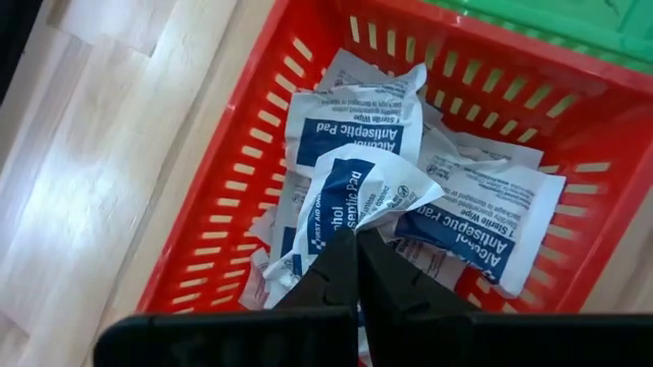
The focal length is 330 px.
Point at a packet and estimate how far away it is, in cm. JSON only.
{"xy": [365, 115], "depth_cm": 11.4}
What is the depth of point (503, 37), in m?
0.087
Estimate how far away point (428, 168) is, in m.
0.113
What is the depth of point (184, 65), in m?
0.180
